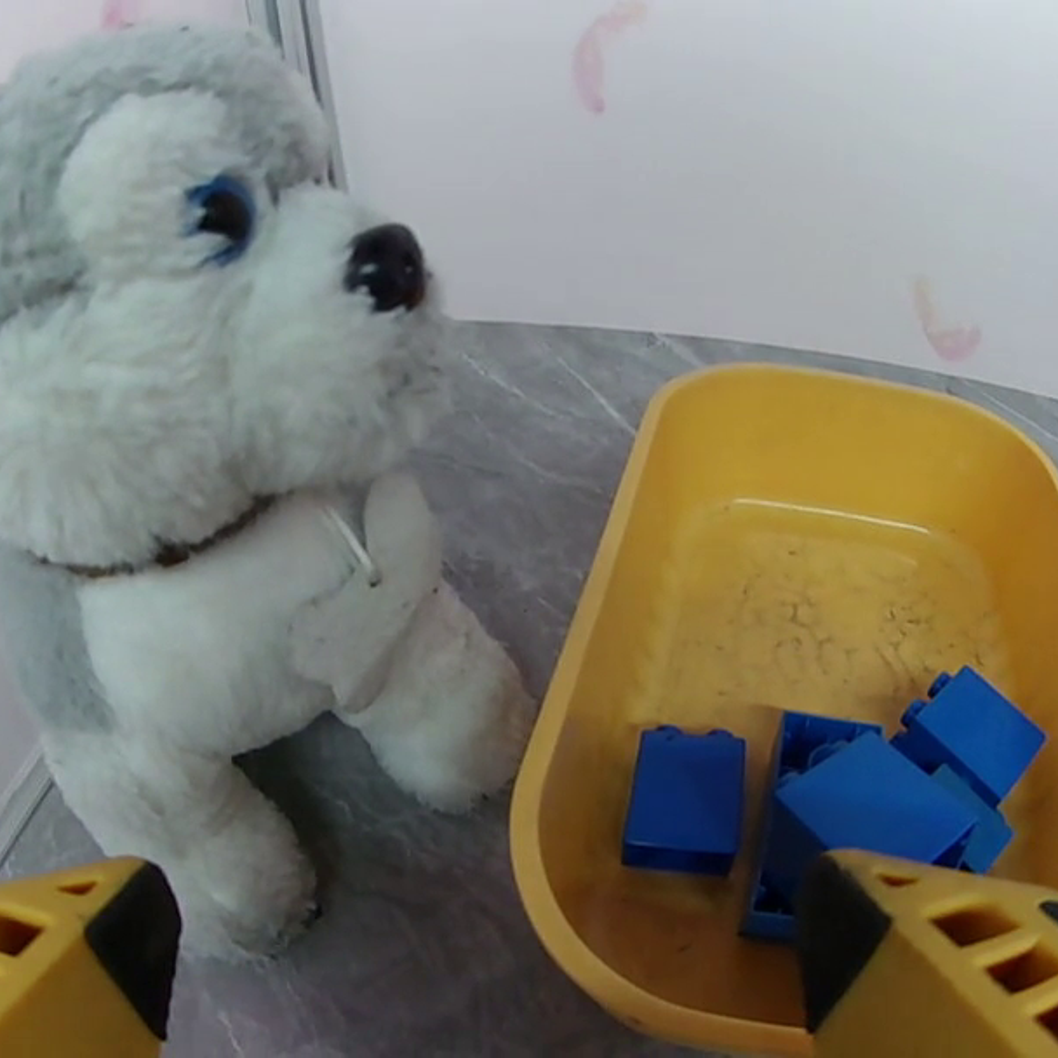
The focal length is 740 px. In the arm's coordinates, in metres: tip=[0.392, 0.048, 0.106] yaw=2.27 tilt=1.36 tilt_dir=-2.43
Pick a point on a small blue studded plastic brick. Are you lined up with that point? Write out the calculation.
Small blue studded plastic brick: at (686, 787)
Spot straight below the gripper: (528, 1039)
Error right in the picture ≈ 0.047 m
Error up in the picture ≈ 0.065 m
Picture right, in the arm's axes = (cos(yaw), sin(yaw)) = (cos(2.27), sin(2.27)) = (-0.644, 0.765)
Picture up, in the arm's axes = (-sin(yaw), cos(yaw)) = (-0.765, -0.644)
Move = error right × picture right + error up × picture up = 0.047 × (-0.644, 0.765) + 0.065 × (-0.765, -0.644) = (-0.080, -0.006) m
Goal = tip + move = (0.392, 0.048) + (-0.080, -0.006) = (0.312, 0.042) m
Length of the move = √((-0.080)² + (-0.006)²) = 0.080 m
Lined up (within 0.02 m)? 0.080 ≥ 0.02, so no
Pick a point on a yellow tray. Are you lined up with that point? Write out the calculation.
Yellow tray: at (822, 542)
Spot straight below the gripper: (528, 1039)
Error right in the picture ≈ 0.129 m
Error up in the picture ≈ 0.177 m
Picture right, in the arm's axes = (cos(yaw), sin(yaw)) = (cos(2.27), sin(2.27)) = (-0.644, 0.765)
Picture up, in the arm's axes = (-sin(yaw), cos(yaw)) = (-0.765, -0.644)
Move = error right × picture right + error up × picture up = 0.129 × (-0.644, 0.765) + 0.177 × (-0.765, -0.644) = (-0.218, -0.015) m
Goal = tip + move = (0.392, 0.048) + (-0.218, -0.015) = (0.174, 0.033) m
Length of the move = √((-0.218)² + (-0.015)²) = 0.219 m
Lined up (within 0.02 m)? 0.219 ≥ 0.02, so no
